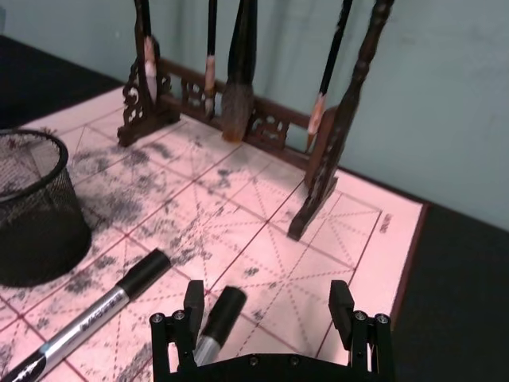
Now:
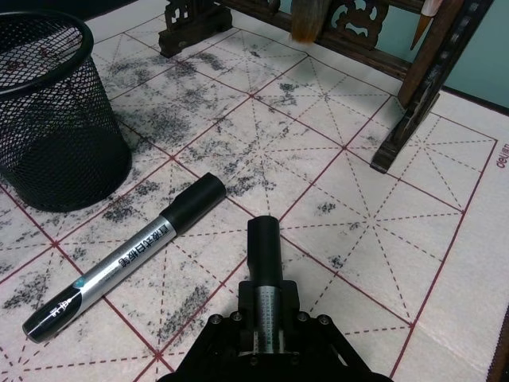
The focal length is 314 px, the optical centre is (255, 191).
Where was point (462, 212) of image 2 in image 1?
[354, 269]
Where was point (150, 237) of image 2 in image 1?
[107, 304]
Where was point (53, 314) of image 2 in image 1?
[20, 377]
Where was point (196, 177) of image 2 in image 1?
[147, 251]
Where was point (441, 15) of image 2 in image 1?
[321, 132]
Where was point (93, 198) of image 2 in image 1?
[56, 273]
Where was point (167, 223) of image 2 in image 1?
[121, 291]
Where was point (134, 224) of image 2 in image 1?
[92, 294]
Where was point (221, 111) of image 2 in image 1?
[169, 194]
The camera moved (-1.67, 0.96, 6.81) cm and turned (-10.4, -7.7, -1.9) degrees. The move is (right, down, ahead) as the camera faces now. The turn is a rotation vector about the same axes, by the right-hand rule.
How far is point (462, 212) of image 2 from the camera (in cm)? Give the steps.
In image 1: (354, 269)
Lens distortion: small
With the camera's turn undone = (354, 269) rotated by (10.4, 7.7, 1.9) degrees = (397, 217)
Parallax in x = 397 − 462 = -65 px
Pixels from centre = 397 − 255 = 142 px
Depth = (focal length × move right − pixels from centre × move ahead) ÷ parallax = (314 × (-1.67) − 142 × 6.81) ÷ (-65) = (-524.38 − 967.02) ÷ (-65) = -1491.4 ÷ (-65) = 22.9 cm
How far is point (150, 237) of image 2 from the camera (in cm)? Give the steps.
In image 1: (107, 304)
Lens distortion: small
With the camera's turn undone = (107, 304) rotated by (10.4, 7.7, 1.9) degrees = (159, 235)
Parallax in x = 159 − 150 = 9 px, too small to triangulate
Depth by eye ≈ 18.9 cm
